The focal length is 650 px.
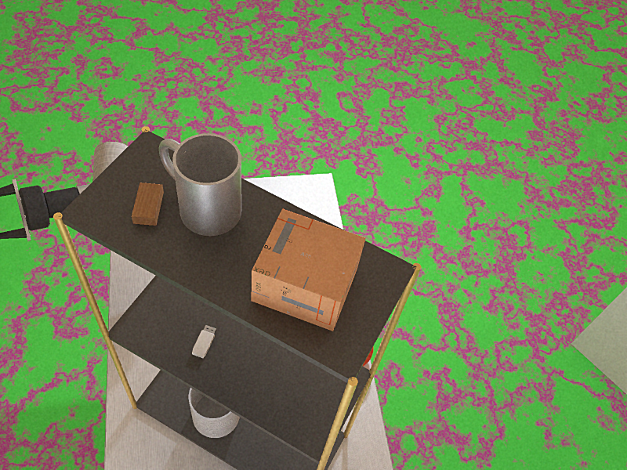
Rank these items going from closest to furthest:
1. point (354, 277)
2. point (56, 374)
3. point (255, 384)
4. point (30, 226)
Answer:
1. point (354, 277)
2. point (255, 384)
3. point (30, 226)
4. point (56, 374)

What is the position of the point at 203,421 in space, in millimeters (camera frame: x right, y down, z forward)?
(-190, 322, 1130)

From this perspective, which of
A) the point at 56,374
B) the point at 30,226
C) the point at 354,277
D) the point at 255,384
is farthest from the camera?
the point at 56,374

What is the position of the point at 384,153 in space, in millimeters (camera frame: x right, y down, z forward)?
(279, -319, 2568)

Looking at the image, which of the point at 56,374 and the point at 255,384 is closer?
the point at 255,384

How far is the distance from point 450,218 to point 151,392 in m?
1.478

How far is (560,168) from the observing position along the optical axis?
8.550ft

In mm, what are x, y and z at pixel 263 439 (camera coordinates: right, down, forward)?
(-92, 378, 1207)

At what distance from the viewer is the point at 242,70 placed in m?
2.759

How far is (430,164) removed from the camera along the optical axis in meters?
2.559

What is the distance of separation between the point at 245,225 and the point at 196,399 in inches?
22.99

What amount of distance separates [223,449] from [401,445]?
0.884 meters

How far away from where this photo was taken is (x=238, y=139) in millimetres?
2542

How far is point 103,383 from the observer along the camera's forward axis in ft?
6.420

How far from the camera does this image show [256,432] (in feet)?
3.982

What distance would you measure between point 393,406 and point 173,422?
948 millimetres

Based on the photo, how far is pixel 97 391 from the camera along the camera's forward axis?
76.46 inches

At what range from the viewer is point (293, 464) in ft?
3.895

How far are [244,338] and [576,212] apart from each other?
187.8cm

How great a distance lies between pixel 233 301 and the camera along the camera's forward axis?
0.681 m

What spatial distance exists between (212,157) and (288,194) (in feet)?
2.721

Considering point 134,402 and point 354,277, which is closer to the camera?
point 354,277

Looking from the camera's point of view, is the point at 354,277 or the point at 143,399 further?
the point at 143,399
